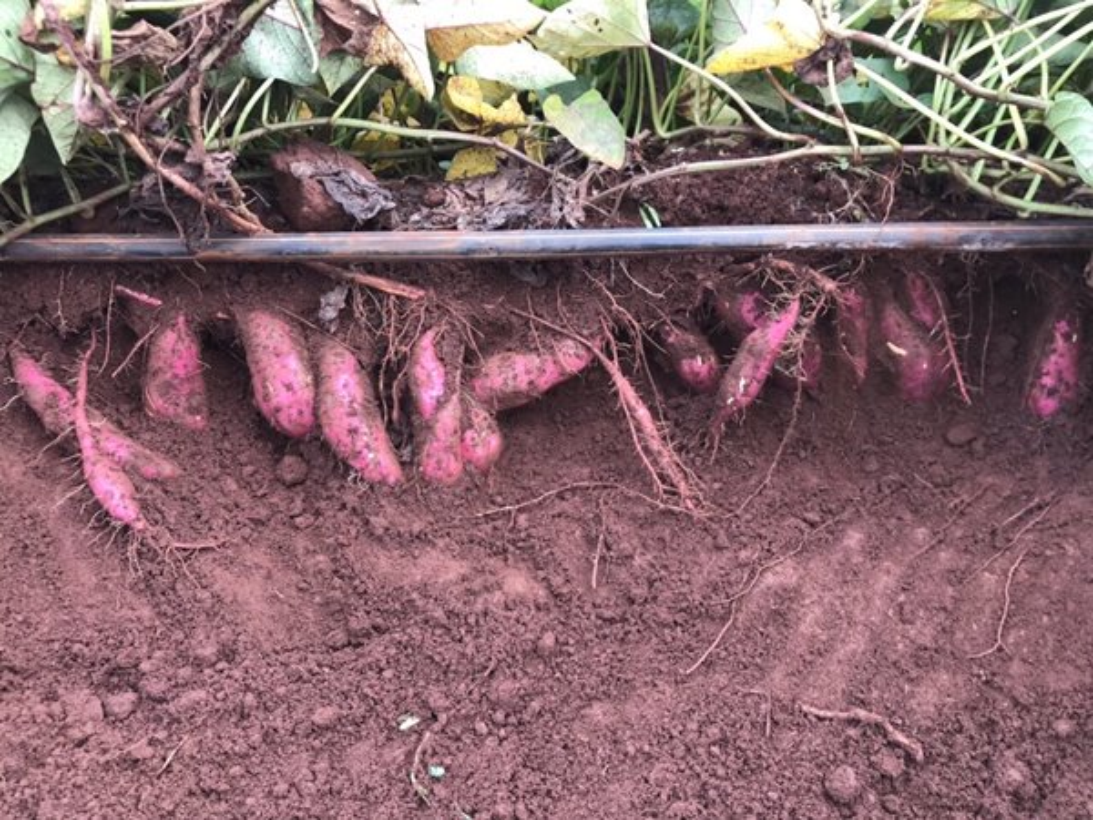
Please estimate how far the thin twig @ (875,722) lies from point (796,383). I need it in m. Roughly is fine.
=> About 0.4 meters
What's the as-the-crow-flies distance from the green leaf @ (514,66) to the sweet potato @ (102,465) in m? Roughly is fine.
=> About 0.5 meters
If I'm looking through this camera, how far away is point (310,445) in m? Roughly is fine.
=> About 1.6 meters
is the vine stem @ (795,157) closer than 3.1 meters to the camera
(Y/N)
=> Y
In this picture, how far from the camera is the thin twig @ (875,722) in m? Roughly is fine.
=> About 1.4 meters
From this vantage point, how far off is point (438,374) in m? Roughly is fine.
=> About 1.6 meters
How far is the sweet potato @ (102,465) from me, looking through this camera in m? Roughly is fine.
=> About 1.6 meters
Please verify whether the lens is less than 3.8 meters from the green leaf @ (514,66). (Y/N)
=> Y
